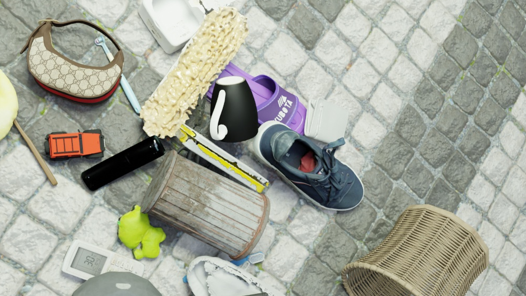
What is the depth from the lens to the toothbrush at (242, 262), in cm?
92.5
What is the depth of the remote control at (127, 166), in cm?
85.1
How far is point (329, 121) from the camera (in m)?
0.972
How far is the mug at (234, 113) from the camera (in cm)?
84.2
